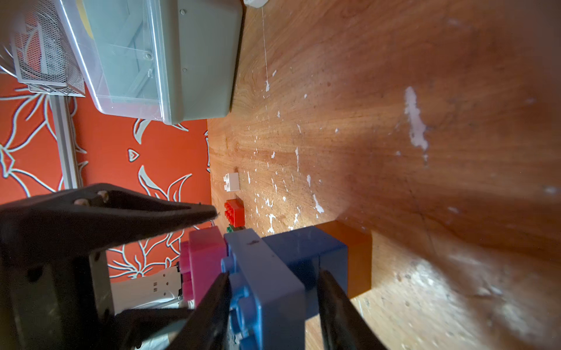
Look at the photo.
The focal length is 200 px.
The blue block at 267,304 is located 2.7 cm from the end effector's fingertips.
